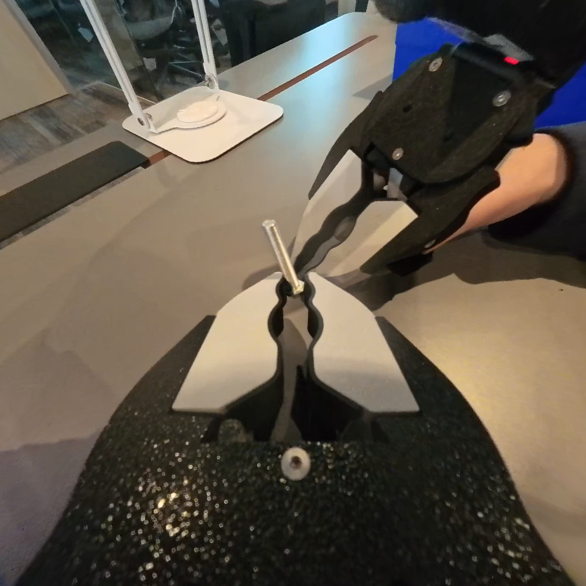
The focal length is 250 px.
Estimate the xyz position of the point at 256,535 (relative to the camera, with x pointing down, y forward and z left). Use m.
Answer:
(0.040, 0.041, 0.006)

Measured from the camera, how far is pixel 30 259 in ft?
0.798

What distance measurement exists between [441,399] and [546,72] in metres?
0.138

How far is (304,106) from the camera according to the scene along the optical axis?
1.202ft

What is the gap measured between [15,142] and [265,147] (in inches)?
119.28

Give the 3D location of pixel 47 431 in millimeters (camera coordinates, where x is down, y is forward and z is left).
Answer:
(87, 155, 155)

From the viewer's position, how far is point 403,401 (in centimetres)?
6.6

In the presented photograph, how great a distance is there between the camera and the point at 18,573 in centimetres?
12.0

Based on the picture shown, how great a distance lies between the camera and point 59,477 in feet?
0.462

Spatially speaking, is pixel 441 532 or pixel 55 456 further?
pixel 55 456

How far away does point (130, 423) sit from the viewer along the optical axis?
0.060m

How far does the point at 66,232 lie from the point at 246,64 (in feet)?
1.581

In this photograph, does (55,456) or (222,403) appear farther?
(55,456)

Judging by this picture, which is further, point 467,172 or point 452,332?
point 452,332

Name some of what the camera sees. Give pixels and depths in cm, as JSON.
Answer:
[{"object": "bolt", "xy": [282, 257], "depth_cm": 10.9}, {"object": "table", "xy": [127, 253], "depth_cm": 23.5}, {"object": "blue bin", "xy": [409, 50], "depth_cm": 31.1}]

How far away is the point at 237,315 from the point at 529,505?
16.3 cm

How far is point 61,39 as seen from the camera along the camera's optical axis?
244.2cm

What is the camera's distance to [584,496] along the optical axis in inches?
4.56
